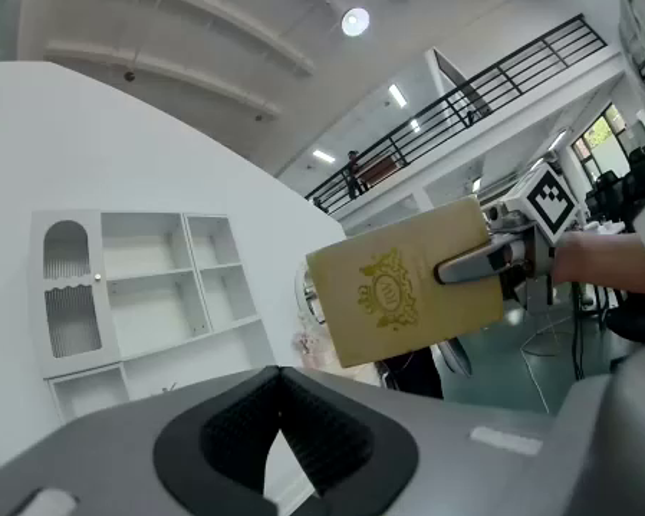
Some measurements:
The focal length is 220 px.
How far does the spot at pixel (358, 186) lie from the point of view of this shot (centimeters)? About 483.2 centimeters from the camera.
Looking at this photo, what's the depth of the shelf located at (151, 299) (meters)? Close to 0.840 meters.
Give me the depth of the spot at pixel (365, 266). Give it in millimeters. Its depth is about 266 millimeters.
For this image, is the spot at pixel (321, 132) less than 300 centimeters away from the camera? No
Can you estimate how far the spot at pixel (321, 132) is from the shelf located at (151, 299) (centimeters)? Looks like 544.5 centimeters.
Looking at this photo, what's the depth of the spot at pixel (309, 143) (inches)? It's 201.1 inches away.
